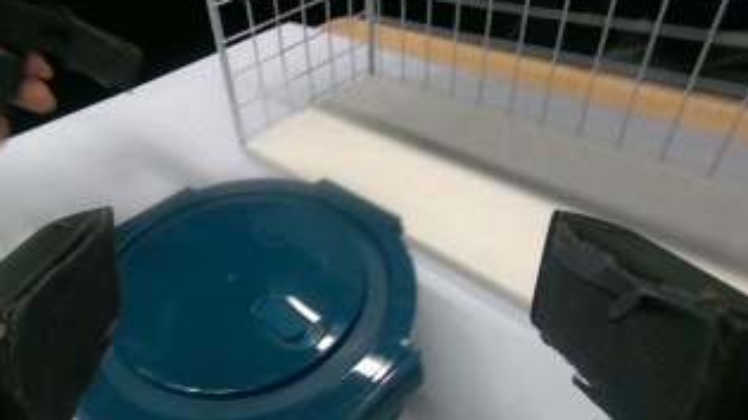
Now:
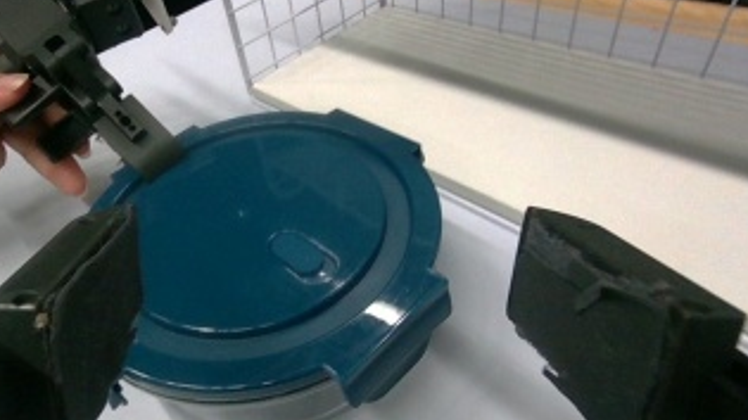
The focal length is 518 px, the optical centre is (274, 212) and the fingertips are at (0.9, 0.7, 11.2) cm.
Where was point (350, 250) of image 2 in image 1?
[332, 315]
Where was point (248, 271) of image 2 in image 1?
[234, 334]
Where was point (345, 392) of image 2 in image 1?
out of view
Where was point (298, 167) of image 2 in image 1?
[285, 231]
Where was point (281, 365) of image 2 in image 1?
out of view
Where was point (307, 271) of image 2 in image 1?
[291, 337]
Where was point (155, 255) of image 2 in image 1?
[145, 313]
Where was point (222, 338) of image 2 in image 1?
[206, 398]
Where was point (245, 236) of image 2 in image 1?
[232, 299]
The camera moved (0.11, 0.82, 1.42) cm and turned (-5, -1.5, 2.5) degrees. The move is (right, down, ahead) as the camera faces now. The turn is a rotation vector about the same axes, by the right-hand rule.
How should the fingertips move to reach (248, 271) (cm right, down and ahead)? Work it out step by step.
In image 1: (234, 334)
Lens distortion: small, but the point shifts too little to triangulate reliably
Depth: about 18.1 cm
Right of the camera = (x - centre x) * depth / focal length = (248 - 274) * 18.1 / 518 = -0.9 cm
Down from the camera = (y - centre y) * depth / focal length = (271 - 212) * 18.1 / 518 = 2.1 cm
From the fingertips = (right, down, depth) - fingertips = (-0.9, 2.1, 18.1) - (0.9, 0.7, 11.2) = (-1.8, 1.4, 6.9) cm
If I closed now, would that point be between the fingertips? no
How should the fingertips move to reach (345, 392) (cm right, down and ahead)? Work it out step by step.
In image 1: out of view, so can't triangulate
Depth: about 14.8 cm
Right of the camera = (x - centre x) * depth / focal length = (345 - 274) * 14.8 / 518 = 2.0 cm
Down from the camera = (y - centre y) * depth / focal length = (392 - 212) * 14.8 / 518 = 5.1 cm
From the fingertips = (right, down, depth) - fingertips = (2.0, 5.1, 14.8) - (0.9, 0.7, 11.2) = (1.1, 4.4, 3.6) cm
If I closed now, would that point be between the fingertips? no
